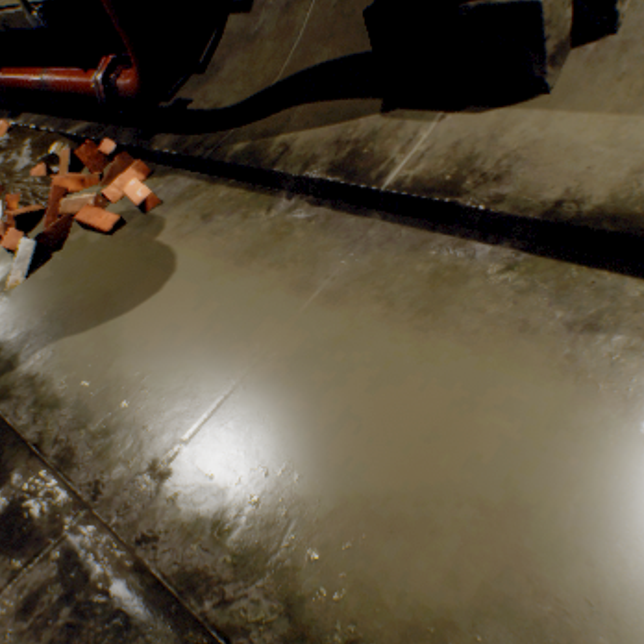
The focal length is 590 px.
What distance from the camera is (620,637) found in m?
1.36

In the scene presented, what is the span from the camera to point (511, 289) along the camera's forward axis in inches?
81.9

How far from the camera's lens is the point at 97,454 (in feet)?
7.19

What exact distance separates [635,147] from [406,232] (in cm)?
88

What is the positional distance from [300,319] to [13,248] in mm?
2062

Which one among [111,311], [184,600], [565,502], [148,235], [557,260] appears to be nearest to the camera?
[565,502]

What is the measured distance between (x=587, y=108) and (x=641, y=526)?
1.60 metres

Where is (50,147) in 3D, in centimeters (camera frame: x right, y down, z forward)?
(-207, -134, 437)

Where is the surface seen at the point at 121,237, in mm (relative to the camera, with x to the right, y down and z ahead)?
(-1122, -477, 3230)

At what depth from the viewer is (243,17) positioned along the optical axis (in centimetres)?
390

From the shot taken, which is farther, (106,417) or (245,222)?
(245,222)

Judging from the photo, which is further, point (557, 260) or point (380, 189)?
point (380, 189)

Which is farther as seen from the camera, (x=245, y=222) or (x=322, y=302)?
(x=245, y=222)

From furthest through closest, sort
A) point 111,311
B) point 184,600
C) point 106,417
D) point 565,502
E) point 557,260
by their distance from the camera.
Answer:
point 111,311
point 106,417
point 557,260
point 184,600
point 565,502

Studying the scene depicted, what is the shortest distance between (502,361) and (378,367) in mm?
403

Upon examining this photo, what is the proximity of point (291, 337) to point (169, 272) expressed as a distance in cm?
90

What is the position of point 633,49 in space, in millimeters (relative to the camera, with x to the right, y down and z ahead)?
(1225, -1084, 2338)

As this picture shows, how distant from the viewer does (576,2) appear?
2402mm

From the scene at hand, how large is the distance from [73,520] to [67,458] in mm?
428

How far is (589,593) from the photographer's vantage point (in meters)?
1.42

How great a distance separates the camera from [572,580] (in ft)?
4.71

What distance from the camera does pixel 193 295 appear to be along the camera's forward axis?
266 cm

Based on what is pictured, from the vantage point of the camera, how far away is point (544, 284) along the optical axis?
205 centimetres
